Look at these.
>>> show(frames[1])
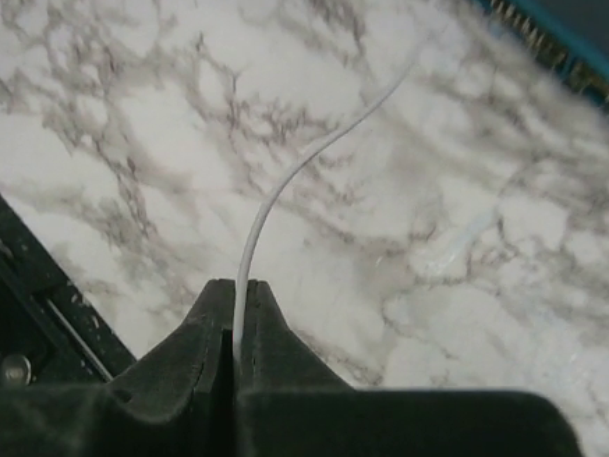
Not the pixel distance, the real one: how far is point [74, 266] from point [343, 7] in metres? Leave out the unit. 0.296
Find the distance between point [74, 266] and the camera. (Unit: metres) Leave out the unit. 0.431
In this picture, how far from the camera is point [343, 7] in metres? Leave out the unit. 0.423
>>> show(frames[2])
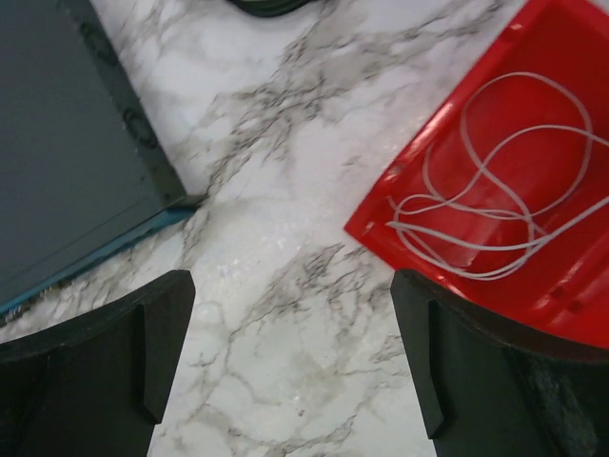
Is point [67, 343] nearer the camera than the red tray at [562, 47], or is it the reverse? point [67, 343]
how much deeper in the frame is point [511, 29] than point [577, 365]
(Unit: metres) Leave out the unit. 0.146
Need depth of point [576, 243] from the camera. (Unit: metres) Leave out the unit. 0.213
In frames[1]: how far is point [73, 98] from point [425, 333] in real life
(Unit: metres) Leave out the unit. 0.353
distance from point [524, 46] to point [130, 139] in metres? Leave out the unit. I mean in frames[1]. 0.306
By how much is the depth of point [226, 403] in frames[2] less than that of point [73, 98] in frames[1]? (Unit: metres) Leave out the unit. 0.125
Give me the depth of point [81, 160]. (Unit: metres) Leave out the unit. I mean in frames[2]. 0.303
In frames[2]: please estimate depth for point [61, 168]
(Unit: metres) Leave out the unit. 0.307
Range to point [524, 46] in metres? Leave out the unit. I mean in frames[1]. 0.384
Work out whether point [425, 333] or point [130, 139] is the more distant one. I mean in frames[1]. point [130, 139]
